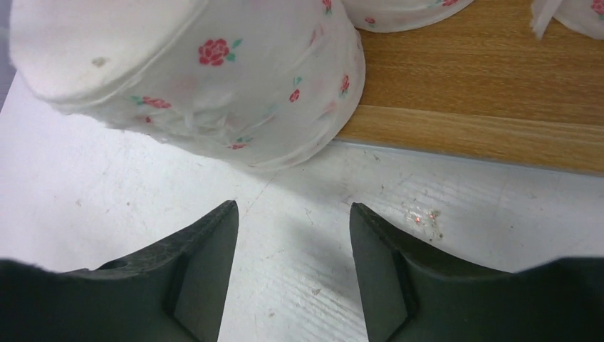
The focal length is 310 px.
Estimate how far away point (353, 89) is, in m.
0.158
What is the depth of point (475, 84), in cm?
14.9
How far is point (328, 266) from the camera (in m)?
0.178
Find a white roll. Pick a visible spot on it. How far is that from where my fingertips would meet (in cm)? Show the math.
Where the fingertips would meet: at (293, 208), depth: about 14.9 cm
White roll: at (229, 76), depth: about 9.4 cm
Ahead = object depth - fingertip depth = 9.4 - 14.9 = -5.5 cm
Right of the fingertips: about -1.8 cm
Down from the fingertips: about -4.7 cm
Distance = sqrt(ahead^2 + right^2 + down^2) = sqrt((-5.5)^2 + (-1.8)^2 + (-4.7)^2) = 7.5 cm
